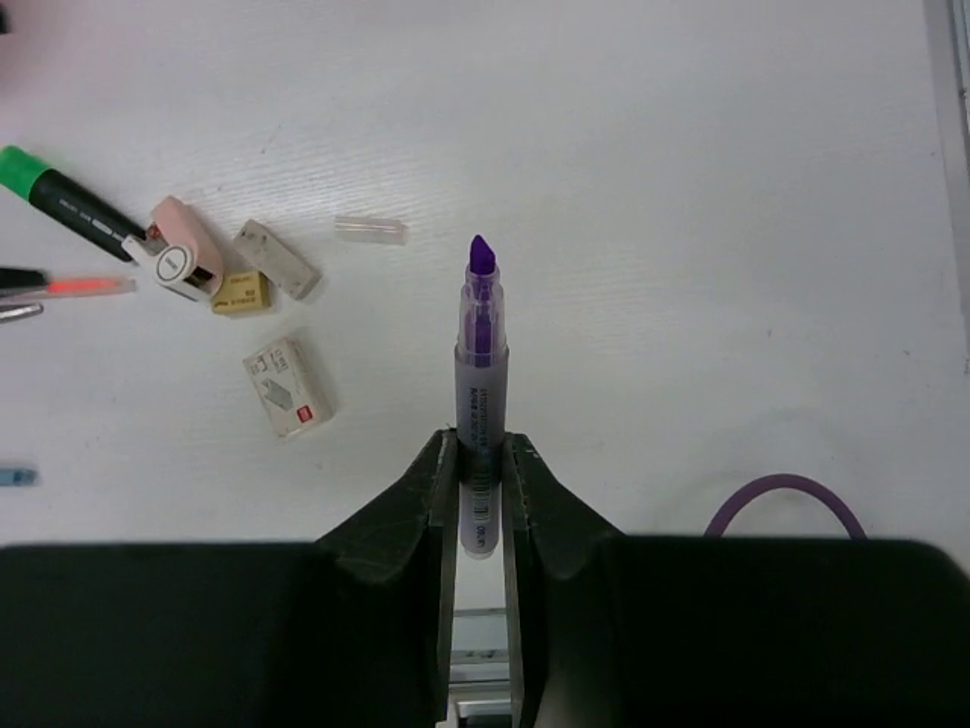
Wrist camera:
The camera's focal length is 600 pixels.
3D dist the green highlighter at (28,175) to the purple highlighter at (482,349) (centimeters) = 39.4
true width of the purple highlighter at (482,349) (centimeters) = 1.0
